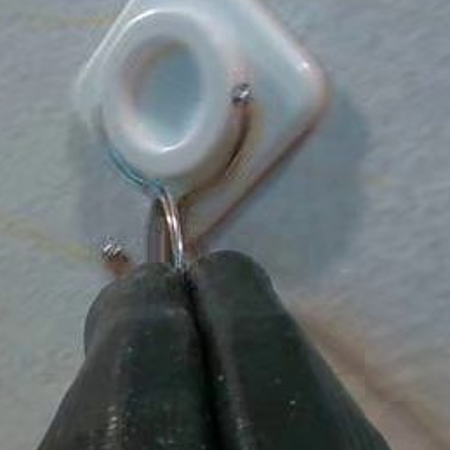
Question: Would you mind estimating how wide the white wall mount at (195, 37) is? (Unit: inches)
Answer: around 1.6 inches

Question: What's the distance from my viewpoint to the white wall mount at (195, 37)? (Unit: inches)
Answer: around 5.0 inches

